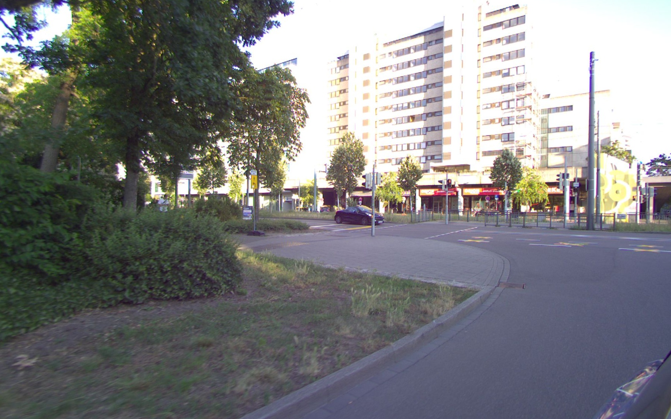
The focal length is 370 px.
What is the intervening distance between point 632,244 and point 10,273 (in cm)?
1724

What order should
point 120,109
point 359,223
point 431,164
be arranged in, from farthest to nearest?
1. point 431,164
2. point 359,223
3. point 120,109

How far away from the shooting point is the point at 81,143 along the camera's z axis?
21680mm

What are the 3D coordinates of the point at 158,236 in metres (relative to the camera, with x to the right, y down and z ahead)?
(-2.56, 0.38, 5.35)

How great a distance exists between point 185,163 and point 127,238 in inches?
778

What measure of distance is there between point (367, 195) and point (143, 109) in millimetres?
66825

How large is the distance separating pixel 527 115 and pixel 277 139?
57844 millimetres

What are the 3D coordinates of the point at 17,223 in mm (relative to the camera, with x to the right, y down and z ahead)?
(-4322, 189, 5001)

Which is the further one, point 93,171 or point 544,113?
point 544,113

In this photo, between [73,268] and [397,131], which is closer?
[73,268]

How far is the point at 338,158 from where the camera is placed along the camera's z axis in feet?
105

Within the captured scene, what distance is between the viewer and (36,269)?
16.9ft

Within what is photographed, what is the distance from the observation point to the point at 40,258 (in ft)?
16.9

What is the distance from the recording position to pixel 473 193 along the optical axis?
62861 millimetres

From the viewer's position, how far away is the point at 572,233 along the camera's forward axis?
1821 centimetres

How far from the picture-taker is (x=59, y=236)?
5505mm

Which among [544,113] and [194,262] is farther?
[544,113]

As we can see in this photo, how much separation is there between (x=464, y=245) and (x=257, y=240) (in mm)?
7723

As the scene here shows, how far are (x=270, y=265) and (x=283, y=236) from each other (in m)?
9.00

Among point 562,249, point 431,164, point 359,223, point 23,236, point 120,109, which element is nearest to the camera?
point 23,236

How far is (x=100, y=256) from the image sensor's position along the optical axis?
5.09 metres

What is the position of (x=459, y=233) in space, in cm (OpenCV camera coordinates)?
(632, 117, 1908)

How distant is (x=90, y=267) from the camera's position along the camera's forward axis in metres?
5.08
